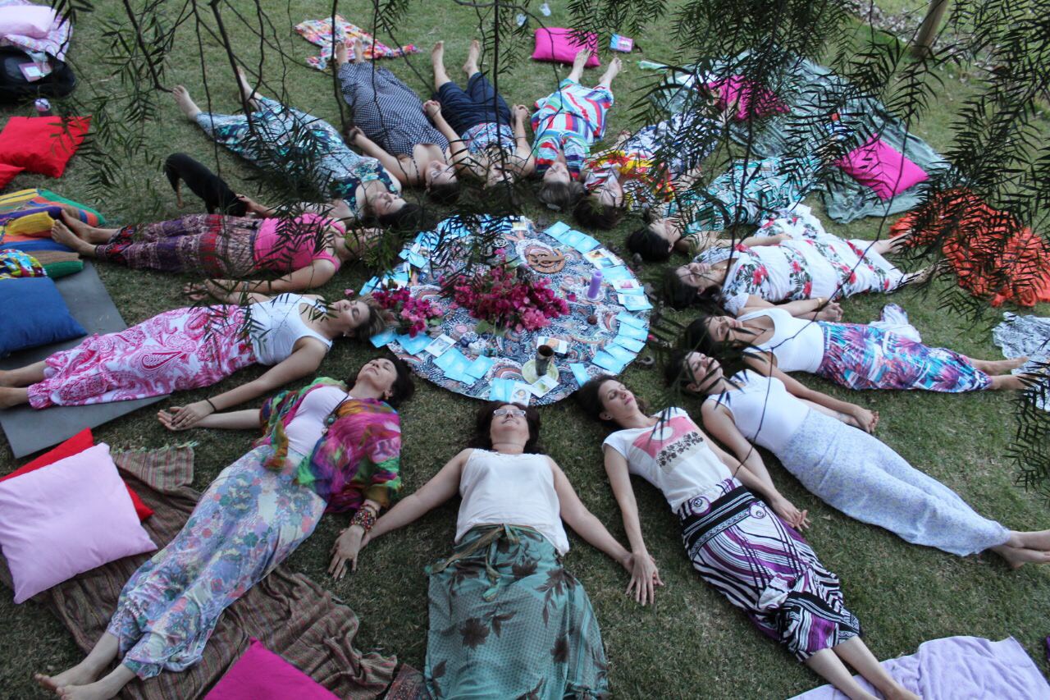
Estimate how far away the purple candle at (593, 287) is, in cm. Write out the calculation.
Endpoints: (597, 270), (592, 300)
Actual span ≈ 23.0 cm
Apparent span = sqrt((597 - 592)^2 + (300 - 270)^2) = 30 px
Focal length ≈ 590 px
Distance from the camera = focal length * actual span / apparent span = 590 * 23.0 / 30 = 452.3 cm
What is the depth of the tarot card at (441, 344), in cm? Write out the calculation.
Endpoints: (429, 353), (450, 337)
Actual span ≈ 18.2 cm
Apparent span = sqrt((450 - 429)^2 + (353 - 337)^2) = 26 px
Distance from the camera = focal length * actual span / apparent span = 590 * 18.2 / 26 = 413.0 cm
